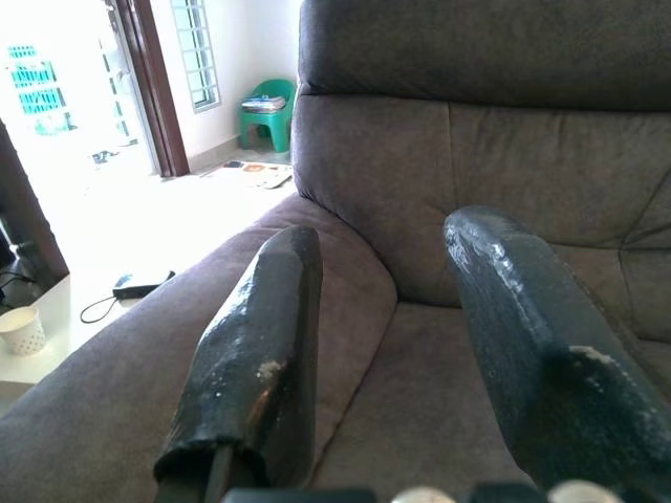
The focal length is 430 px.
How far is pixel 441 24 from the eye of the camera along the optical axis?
1.919 ft

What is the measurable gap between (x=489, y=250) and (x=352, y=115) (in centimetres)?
63.6

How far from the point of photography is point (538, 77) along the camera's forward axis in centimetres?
57.4

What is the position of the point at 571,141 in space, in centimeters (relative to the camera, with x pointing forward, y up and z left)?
(58.6, 14.3, -33.3)

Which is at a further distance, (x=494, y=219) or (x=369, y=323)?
(x=369, y=323)

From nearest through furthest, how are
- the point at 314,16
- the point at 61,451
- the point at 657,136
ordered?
the point at 61,451 → the point at 657,136 → the point at 314,16

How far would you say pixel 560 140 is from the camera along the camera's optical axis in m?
0.59

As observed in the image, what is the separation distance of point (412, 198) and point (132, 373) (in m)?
0.44

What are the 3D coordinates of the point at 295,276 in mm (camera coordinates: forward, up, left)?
(69, -5, 6)

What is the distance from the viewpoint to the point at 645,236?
0.58m

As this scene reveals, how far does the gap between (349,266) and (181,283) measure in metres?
0.24

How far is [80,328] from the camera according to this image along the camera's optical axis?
826 millimetres

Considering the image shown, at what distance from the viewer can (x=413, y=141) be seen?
25.28 inches

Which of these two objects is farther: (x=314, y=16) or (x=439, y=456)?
(x=314, y=16)

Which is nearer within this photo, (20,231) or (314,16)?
(314,16)

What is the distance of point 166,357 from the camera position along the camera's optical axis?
1.345 ft

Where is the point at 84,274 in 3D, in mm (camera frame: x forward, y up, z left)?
(992, -70, 585)

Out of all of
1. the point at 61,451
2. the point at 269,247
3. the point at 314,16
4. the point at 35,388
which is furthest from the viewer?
the point at 314,16

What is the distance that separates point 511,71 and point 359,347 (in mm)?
430

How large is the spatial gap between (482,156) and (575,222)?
0.522ft

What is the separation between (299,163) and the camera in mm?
746

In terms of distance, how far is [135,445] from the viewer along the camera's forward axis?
340mm

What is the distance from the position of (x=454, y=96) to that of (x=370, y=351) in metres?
0.39
